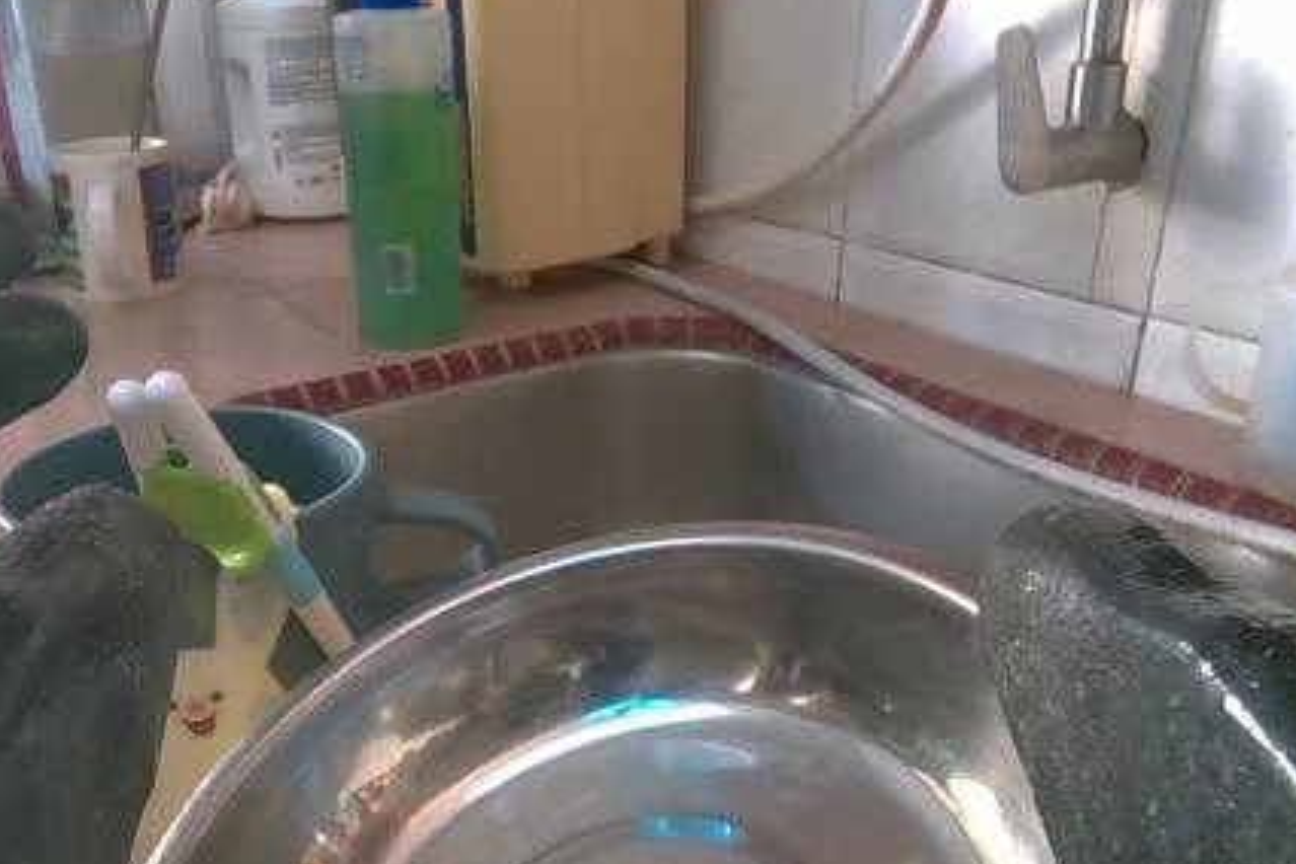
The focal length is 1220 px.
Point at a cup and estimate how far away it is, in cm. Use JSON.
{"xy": [114, 190], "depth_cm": 74.5}
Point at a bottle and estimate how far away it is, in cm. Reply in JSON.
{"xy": [397, 41], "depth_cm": 61.4}
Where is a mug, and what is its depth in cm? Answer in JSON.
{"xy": [314, 457], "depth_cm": 30.8}
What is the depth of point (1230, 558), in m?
0.447
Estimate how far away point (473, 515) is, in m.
0.296
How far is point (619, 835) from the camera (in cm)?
20.5
